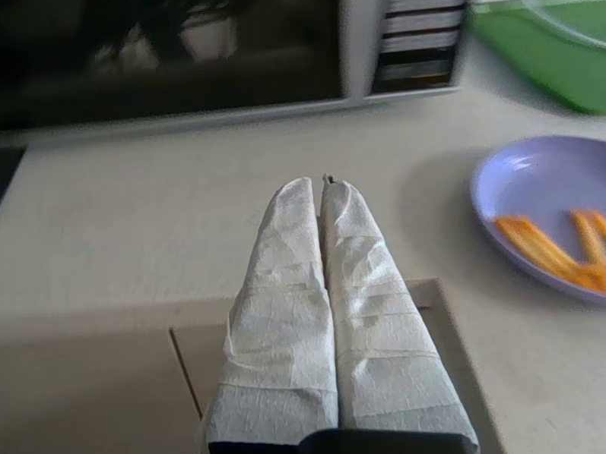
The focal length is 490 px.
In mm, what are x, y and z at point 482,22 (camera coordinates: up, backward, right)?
(281, -683, 244)

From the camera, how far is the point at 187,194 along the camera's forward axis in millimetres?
449

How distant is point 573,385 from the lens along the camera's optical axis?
330 mm

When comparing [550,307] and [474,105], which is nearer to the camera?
[550,307]

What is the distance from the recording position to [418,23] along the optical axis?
479mm

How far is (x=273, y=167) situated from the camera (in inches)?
18.71

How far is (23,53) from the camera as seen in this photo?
44.2 cm

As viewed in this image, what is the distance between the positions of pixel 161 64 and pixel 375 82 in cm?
22.3

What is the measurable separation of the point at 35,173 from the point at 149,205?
0.456ft

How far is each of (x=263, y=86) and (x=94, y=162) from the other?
0.630 feet

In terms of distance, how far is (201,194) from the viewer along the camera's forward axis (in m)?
0.449

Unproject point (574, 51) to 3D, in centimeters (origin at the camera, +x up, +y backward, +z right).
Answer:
(21.9, -62.6, 33.6)

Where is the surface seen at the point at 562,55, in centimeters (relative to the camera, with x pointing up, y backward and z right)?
(21.3, -62.3, 31.9)

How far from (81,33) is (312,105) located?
242mm

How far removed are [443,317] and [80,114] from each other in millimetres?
406

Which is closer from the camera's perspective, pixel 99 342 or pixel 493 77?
pixel 99 342

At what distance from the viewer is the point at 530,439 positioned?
0.307 meters

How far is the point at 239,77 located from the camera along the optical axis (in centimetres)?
50.3

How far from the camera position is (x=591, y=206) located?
1.455 feet

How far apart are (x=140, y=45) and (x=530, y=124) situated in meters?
0.401

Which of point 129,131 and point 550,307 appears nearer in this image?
point 550,307
